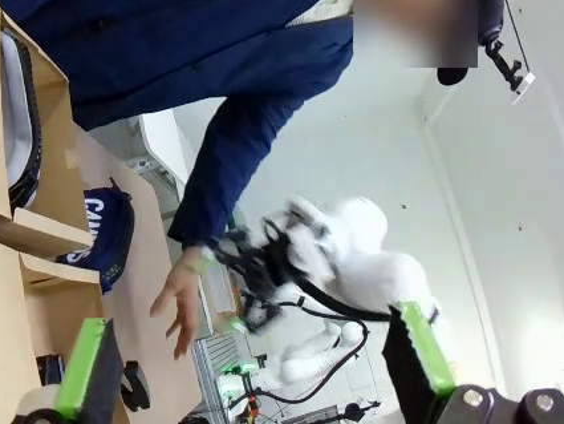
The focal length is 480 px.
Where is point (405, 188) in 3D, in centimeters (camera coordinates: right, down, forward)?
(93.4, -17.5, 356.0)

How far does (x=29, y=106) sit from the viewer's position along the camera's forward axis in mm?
444

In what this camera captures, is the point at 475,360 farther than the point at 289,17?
Yes

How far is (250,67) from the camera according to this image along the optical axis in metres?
0.78

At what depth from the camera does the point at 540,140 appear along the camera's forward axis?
233.6 centimetres

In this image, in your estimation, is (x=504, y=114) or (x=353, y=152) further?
(x=353, y=152)

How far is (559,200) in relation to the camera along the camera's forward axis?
7.449 ft

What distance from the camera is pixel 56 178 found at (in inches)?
22.08

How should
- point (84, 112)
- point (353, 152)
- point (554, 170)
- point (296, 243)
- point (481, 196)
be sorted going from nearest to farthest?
point (296, 243)
point (84, 112)
point (554, 170)
point (481, 196)
point (353, 152)

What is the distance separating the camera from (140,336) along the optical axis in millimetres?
854

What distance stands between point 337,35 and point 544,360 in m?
2.67

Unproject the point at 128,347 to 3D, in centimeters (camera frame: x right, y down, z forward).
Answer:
(-26.3, 23.7, 78.4)

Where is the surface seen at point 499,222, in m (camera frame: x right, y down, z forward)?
(1.424, 0.076, 2.935)

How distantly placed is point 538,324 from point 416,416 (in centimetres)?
302.2

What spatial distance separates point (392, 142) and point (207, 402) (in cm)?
248.4

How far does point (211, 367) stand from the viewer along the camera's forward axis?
208.1cm

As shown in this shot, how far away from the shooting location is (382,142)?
12.116 feet

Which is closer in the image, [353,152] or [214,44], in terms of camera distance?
[214,44]

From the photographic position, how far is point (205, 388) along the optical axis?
202.0cm

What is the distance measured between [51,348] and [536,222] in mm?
2657

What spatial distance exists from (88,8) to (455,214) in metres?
3.28

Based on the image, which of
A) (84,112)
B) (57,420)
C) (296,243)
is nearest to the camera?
(57,420)

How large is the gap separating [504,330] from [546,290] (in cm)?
62.5
